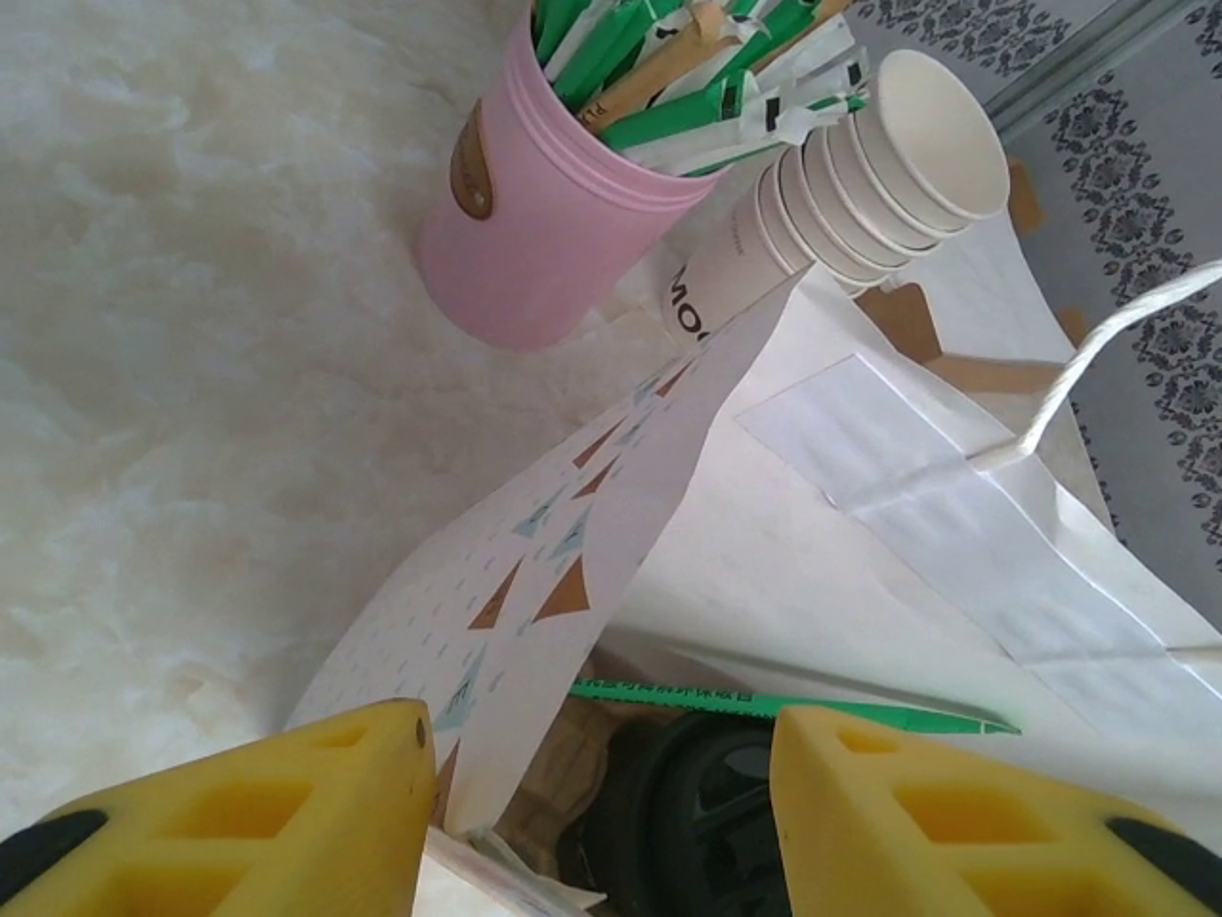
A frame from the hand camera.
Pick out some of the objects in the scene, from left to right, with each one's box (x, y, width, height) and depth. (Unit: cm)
- pink cup: [414, 19, 304, 333], 32.7 cm
- green paper straw: [600, 73, 147, 78], 23.1 cm
- white paper cup: [663, 183, 135, 163], 41.0 cm
- white paper bag: [737, 267, 485, 470], 17.3 cm
- white paper cup: [756, 162, 59, 109], 37.8 cm
- white paper cup: [779, 147, 109, 140], 37.2 cm
- white paper cup: [802, 130, 118, 141], 34.9 cm
- white paper cup: [827, 118, 126, 138], 33.9 cm
- white paper cup: [853, 50, 157, 181], 34.5 cm

